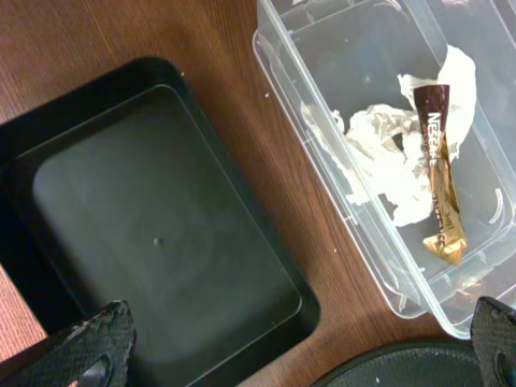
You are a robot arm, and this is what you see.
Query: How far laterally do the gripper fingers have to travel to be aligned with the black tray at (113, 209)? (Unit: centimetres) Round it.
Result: Approximately 17 centimetres to the left.
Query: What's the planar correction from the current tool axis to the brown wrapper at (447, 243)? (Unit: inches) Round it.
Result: Go 5 inches to the right and 5 inches down.
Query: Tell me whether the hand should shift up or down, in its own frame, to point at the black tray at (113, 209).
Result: For pointing at the black tray at (113, 209), the required vertical shift in the gripper's own frame is down.
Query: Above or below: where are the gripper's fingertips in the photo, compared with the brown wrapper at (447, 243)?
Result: In the photo, the gripper's fingertips are below the brown wrapper at (447, 243).
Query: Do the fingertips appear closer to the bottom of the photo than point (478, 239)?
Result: Yes.
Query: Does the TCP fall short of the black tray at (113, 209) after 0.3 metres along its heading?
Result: No.
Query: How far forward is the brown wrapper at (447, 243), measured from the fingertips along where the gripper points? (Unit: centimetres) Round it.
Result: Something like 21 centimetres.
